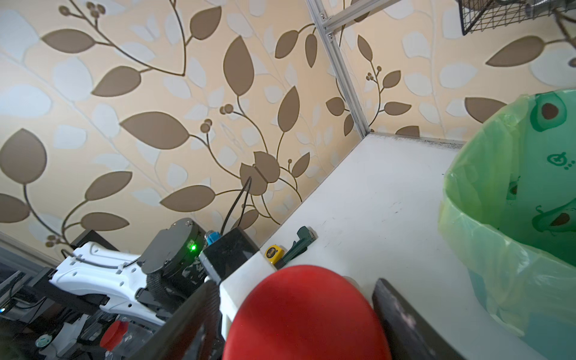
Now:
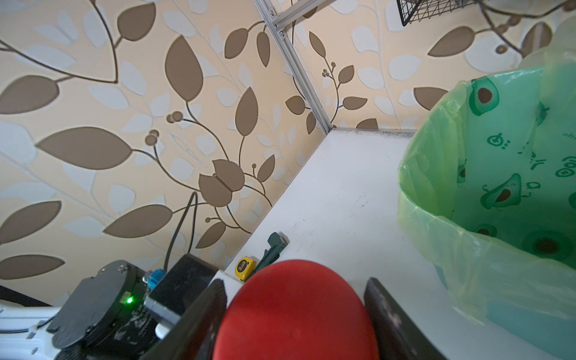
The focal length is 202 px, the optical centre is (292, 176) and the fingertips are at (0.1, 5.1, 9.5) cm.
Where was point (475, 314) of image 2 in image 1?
[516, 322]
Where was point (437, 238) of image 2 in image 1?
[481, 246]
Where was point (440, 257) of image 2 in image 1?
[482, 265]
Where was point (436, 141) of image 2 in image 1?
[487, 154]
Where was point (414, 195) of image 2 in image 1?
[459, 203]
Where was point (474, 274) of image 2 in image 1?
[518, 284]
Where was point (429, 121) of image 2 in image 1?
[482, 132]
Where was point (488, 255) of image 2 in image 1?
[536, 266]
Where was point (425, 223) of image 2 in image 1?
[470, 230]
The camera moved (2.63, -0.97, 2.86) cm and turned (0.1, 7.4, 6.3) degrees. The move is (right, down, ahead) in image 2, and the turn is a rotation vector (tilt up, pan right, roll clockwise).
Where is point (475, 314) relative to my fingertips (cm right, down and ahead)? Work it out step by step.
Same point in image 1: (516, 322)
Lens distortion: small
Without the rotation = (516, 322) rotated by (-0.1, -7.4, -6.3) degrees = (477, 284)
Disparity in y = 284 - 314 = -30 px
Pixels from centre = 284 - 176 = 108 px
Depth = (focal length * move down - pixels from centre * move ahead) / disparity = (202 * (-0.97) - 108 * 2.86) / (-30) = (-195.94 - 308.88) / (-30) = -504.82 / (-30) = 16.8 cm
Right of the camera ~ 15.3 cm
Down from the camera ~ 10.8 cm
Offset = (right, down, depth) - fingertips = (15.3, 10.8, 16.8) - (0.1, 5.1, 9.5) = (15.2, 5.7, 7.3) cm
Between the fingers? no
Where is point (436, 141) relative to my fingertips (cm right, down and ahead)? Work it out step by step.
Same point in image 1: (487, 154)
Lens distortion: small
Without the rotation = (487, 154) rotated by (-0.1, -7.4, -6.3) degrees = (439, 139)
Disparity in x = 439 - 436 = 3 px, too small to triangulate
Depth ~ 25.9 cm
Right of the camera ~ 18.4 cm
Down from the camera ~ -4.1 cm
Offset = (right, down, depth) - fingertips = (18.4, -4.1, 25.9) - (0.1, 5.1, 9.5) = (18.3, -9.2, 16.4) cm
Between the fingers? no
